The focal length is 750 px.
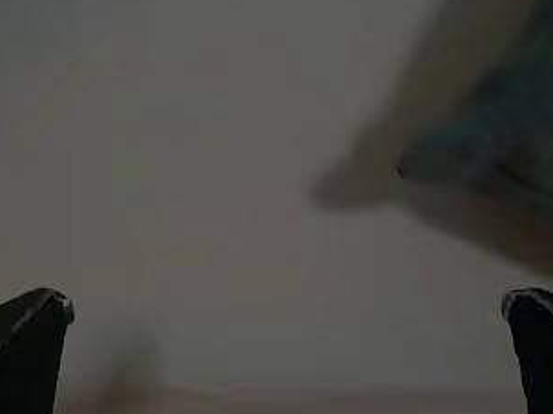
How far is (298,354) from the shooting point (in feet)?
0.924

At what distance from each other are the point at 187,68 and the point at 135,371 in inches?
5.01

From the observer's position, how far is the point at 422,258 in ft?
0.942

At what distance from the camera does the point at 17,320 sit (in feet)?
0.301

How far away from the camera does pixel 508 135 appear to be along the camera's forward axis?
0.244 m

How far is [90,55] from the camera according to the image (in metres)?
0.313

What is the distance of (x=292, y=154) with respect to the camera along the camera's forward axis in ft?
0.983

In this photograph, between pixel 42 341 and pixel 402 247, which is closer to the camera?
pixel 42 341

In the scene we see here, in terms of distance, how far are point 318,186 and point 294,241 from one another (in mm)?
25

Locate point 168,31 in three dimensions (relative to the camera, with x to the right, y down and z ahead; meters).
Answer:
(-0.047, -0.075, 0.320)

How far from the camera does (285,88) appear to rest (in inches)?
12.23

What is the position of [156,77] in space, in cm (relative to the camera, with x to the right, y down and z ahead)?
(-5.1, -5.4, 31.0)

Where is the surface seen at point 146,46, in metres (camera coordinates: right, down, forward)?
(-0.056, -0.068, 0.317)

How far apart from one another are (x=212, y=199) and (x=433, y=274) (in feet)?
0.294

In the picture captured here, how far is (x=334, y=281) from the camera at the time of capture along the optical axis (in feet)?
0.933

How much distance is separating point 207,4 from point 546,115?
15.9cm

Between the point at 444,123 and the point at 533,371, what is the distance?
16.1cm

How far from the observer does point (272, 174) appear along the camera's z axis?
29.6 cm

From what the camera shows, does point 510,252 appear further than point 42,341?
Yes

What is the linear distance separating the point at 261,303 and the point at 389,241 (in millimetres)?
55
